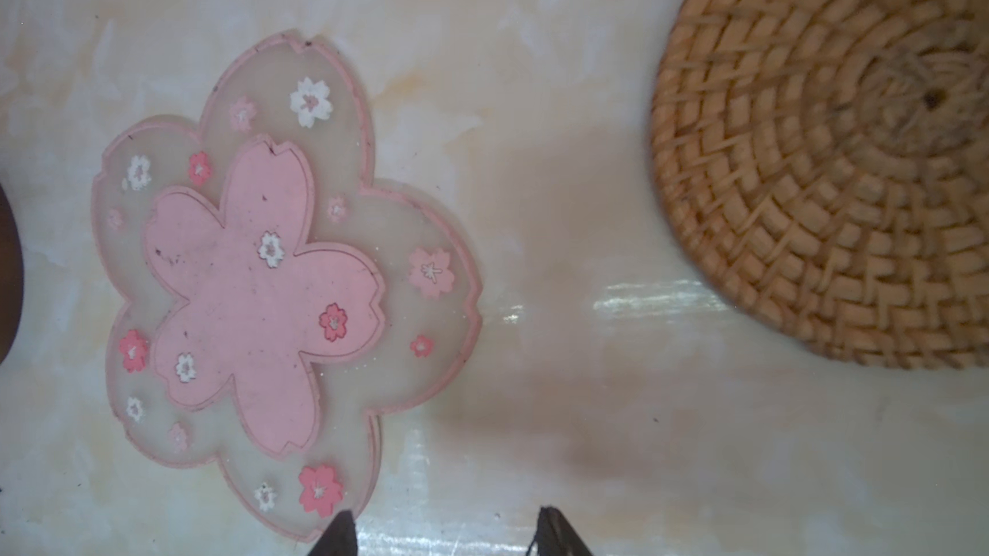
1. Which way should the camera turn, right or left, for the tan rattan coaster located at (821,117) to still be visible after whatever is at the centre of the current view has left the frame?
Right.
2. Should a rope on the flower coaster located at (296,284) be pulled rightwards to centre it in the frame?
Yes.
